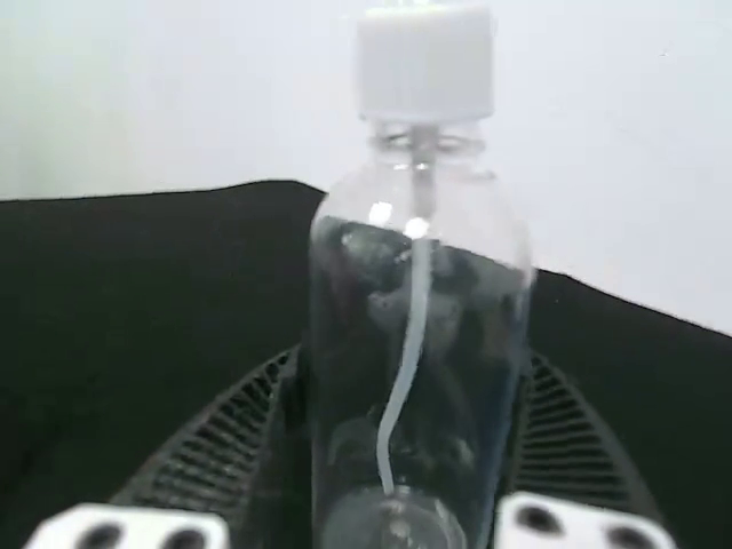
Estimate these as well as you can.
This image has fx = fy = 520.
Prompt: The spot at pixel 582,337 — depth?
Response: 24.9 centimetres.

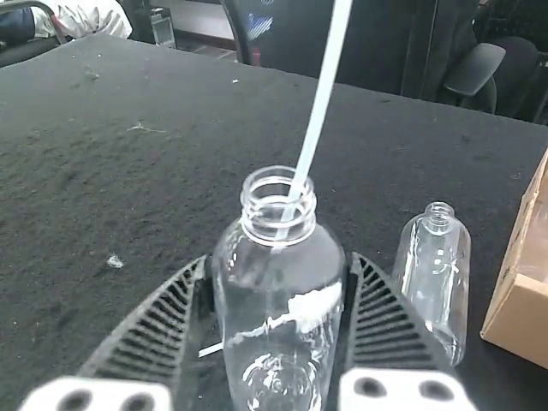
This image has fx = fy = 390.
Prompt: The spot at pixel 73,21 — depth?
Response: 153.1 centimetres.

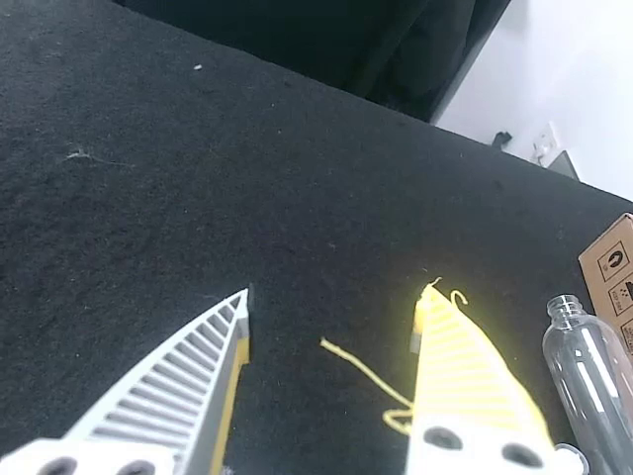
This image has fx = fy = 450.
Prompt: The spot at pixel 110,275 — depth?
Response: 24.8 centimetres.

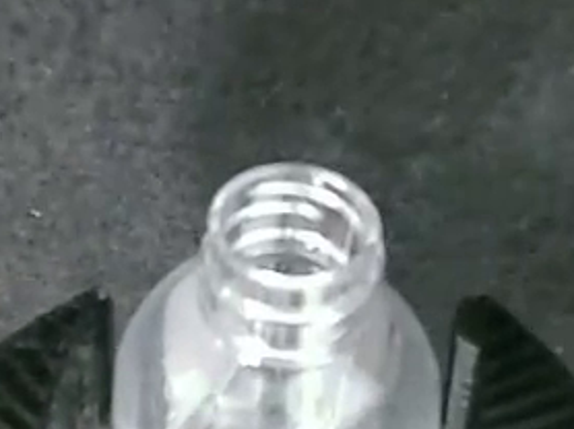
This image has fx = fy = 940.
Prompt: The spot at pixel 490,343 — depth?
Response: 11.8 centimetres.

